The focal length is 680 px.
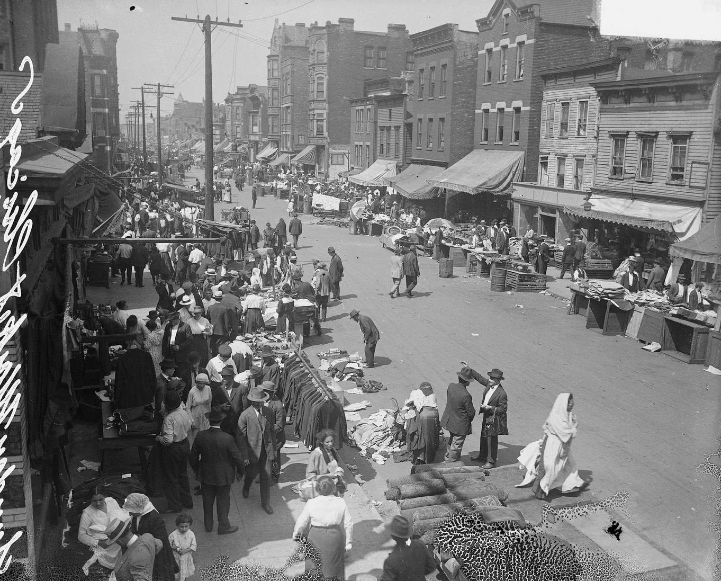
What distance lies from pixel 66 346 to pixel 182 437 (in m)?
3.78

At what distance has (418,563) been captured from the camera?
6.49 meters

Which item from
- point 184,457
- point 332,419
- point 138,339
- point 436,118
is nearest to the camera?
point 184,457

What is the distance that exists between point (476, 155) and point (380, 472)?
99.2ft

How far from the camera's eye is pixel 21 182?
25.8ft

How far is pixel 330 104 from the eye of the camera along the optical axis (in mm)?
62125

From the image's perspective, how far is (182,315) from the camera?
13.7m

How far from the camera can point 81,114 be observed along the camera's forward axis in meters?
16.8

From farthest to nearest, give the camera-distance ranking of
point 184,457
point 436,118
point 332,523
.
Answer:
point 436,118
point 184,457
point 332,523

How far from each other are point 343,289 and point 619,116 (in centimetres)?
1311

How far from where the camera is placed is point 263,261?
22.0 metres

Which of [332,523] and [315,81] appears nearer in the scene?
[332,523]

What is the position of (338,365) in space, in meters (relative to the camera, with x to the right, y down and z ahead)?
(-0.49, 1.64, 14.82)

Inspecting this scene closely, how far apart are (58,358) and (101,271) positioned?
39.3 ft

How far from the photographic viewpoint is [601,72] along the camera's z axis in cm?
2866

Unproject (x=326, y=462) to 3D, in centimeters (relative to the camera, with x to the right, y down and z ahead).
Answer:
(-42, 216, 856)

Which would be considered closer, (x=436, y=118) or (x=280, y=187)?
(x=436, y=118)

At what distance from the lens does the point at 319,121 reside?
63594 millimetres

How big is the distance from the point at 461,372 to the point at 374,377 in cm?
433

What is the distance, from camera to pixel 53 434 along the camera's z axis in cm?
832

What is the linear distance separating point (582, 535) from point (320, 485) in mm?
3730

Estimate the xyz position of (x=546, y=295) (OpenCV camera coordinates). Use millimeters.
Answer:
(6352, 163, 23203)

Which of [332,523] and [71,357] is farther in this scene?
[71,357]
